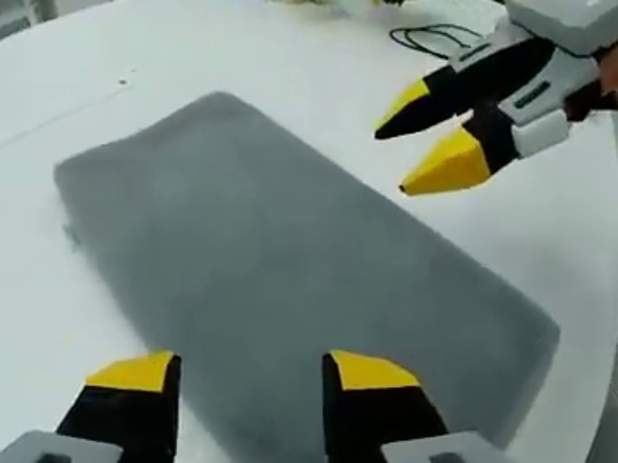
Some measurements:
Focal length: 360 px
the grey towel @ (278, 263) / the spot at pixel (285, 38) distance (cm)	45
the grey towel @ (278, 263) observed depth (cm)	23
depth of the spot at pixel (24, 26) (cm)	154
